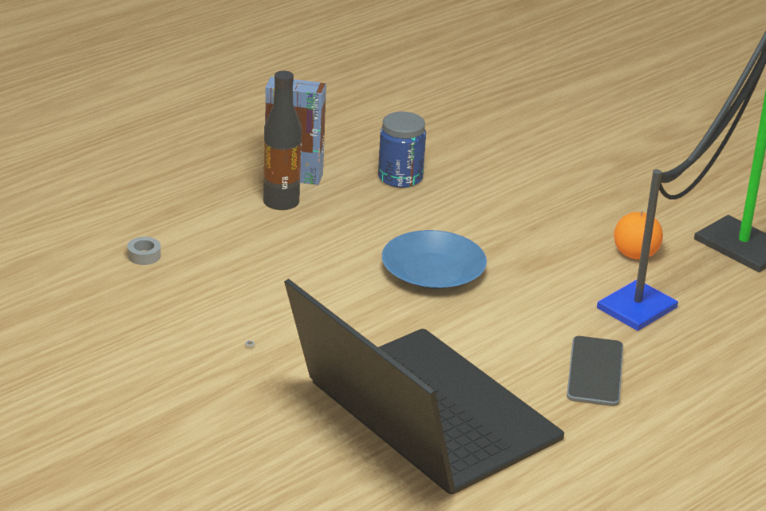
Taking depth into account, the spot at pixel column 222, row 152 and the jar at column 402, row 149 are 0.33 metres apart.
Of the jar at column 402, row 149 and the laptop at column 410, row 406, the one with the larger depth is the jar.
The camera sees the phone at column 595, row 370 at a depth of 2.66 metres.
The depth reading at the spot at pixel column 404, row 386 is 2.34 metres.
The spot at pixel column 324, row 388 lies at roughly 2.59 metres from the camera.
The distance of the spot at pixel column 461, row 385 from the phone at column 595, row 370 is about 0.20 metres.
